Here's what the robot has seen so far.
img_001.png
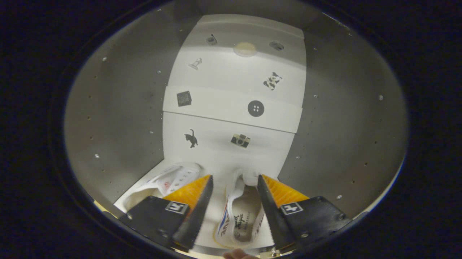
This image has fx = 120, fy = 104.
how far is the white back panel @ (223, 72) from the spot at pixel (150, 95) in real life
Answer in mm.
The direct distance between the spot at pixel (150, 95) and the white back panel @ (223, 72) works out to 175 mm.
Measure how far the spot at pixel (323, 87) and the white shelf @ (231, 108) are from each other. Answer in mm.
The vector from the spot at pixel (323, 87) to the white shelf @ (231, 108) has a length of 210 mm.
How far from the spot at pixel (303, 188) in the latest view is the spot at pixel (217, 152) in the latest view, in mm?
The actual distance between the spot at pixel (217, 152) in the latest view and the spot at pixel (303, 188) in the latest view is close to 223 mm.
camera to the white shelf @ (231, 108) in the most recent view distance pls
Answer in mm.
The z-distance from the camera to the white shelf @ (231, 108) in the most recent view is 253 mm.
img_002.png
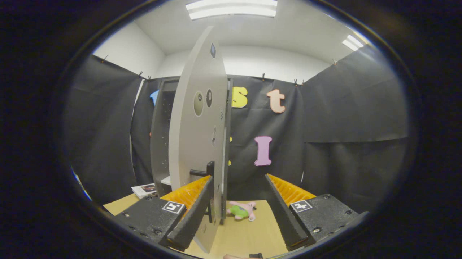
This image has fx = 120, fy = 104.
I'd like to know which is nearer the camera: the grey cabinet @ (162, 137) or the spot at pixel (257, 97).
In the comparison between the grey cabinet @ (162, 137) and the spot at pixel (257, 97), the closer to the camera is the grey cabinet @ (162, 137).
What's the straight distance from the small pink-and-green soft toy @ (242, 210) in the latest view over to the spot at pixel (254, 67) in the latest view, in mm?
The distance from the small pink-and-green soft toy @ (242, 210) in the latest view to the spot at pixel (254, 67) in the latest view is 1706 mm.
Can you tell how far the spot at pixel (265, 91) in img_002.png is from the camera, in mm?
The picture puts the spot at pixel (265, 91) in img_002.png at a depth of 1000 mm.
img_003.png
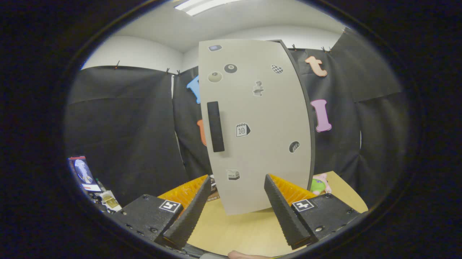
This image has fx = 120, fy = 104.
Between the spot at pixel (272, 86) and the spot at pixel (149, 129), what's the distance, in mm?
The distance of the spot at pixel (272, 86) from the spot at pixel (149, 129) is about 968 mm.
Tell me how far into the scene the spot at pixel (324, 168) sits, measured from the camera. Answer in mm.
Seen from the camera, the spot at pixel (324, 168) lies at a depth of 706 mm.
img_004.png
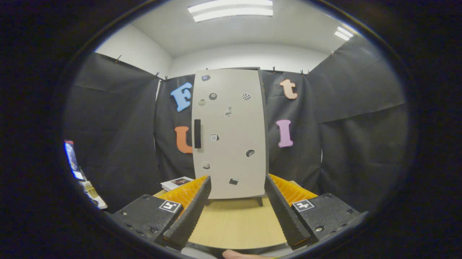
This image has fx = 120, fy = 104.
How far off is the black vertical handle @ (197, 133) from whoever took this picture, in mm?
From the viewpoint of this photo, the black vertical handle @ (197, 133) is 431 mm away.
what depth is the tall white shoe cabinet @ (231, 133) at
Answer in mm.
Looking through the camera, the tall white shoe cabinet @ (231, 133) is about 438 mm away.
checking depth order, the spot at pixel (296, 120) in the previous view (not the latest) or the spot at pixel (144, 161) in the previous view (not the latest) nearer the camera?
Between the spot at pixel (296, 120) in the previous view (not the latest) and the spot at pixel (144, 161) in the previous view (not the latest), the lens is nearest to the spot at pixel (296, 120) in the previous view (not the latest).
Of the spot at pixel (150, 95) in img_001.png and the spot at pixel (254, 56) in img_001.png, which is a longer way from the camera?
Comparing the spot at pixel (150, 95) in img_001.png with the spot at pixel (254, 56) in img_001.png, the object at greater depth is the spot at pixel (254, 56) in img_001.png.
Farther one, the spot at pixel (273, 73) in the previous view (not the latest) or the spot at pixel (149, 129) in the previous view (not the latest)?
Between the spot at pixel (273, 73) in the previous view (not the latest) and the spot at pixel (149, 129) in the previous view (not the latest), the object deeper in the scene is the spot at pixel (149, 129) in the previous view (not the latest).
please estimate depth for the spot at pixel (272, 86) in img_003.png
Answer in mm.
Along the camera's viewing axis, the spot at pixel (272, 86) in img_003.png is 202 mm out.
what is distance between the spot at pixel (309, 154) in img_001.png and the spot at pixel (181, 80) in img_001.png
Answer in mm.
The actual distance between the spot at pixel (309, 154) in img_001.png and the spot at pixel (181, 80) in img_001.png is close to 345 mm.
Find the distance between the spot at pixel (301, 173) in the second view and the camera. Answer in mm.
The picture puts the spot at pixel (301, 173) in the second view at a depth of 886 mm.
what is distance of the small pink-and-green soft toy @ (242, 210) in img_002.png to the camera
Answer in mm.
From the look of it, the small pink-and-green soft toy @ (242, 210) in img_002.png is 564 mm from the camera.
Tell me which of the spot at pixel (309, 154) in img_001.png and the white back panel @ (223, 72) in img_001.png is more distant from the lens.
Seen from the camera, of the spot at pixel (309, 154) in img_001.png and the white back panel @ (223, 72) in img_001.png the further one is the white back panel @ (223, 72) in img_001.png.
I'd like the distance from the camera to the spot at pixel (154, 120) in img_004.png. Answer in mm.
Relative to the camera, the spot at pixel (154, 120) in img_004.png sits at a depth of 902 mm.
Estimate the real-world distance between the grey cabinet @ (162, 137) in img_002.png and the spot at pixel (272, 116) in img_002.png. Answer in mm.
distance from the grey cabinet @ (162, 137) in img_002.png to the spot at pixel (272, 116) in img_002.png is roughly 872 mm
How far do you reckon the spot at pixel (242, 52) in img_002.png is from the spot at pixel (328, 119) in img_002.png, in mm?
The segment joining the spot at pixel (242, 52) in img_002.png and the spot at pixel (328, 119) in img_002.png has a length of 1534 mm.
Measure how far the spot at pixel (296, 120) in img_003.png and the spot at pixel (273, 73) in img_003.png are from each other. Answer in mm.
Straight-line distance, the spot at pixel (296, 120) in img_003.png to the spot at pixel (273, 73) in img_003.png: 120 mm.
